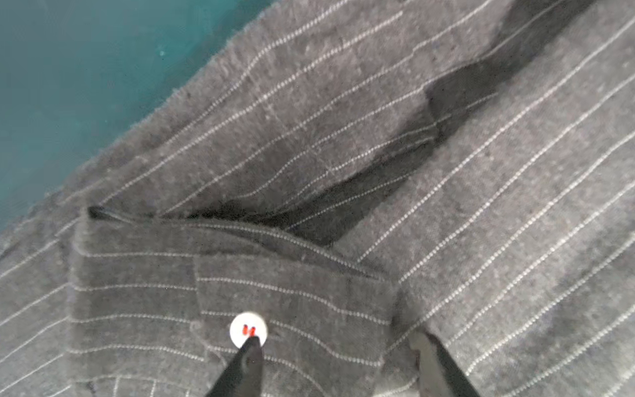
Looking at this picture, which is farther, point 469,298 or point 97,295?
point 97,295

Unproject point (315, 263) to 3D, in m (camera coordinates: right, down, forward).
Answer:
(0.000, 0.018, 0.104)

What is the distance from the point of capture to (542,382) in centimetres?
9.5

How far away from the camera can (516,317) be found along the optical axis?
9.4cm

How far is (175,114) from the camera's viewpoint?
4.29 inches

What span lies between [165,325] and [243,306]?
3.2 cm

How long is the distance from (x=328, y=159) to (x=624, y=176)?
3.33 inches

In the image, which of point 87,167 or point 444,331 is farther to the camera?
point 87,167

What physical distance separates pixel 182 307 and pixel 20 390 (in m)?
0.088

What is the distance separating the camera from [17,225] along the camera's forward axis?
127 mm

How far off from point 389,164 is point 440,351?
5.3cm

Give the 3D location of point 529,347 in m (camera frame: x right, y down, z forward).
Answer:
(0.062, 0.040, 0.095)

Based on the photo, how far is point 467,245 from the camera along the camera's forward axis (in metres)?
0.092

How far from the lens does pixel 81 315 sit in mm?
128

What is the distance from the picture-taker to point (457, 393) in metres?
0.076

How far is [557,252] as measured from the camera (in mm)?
90
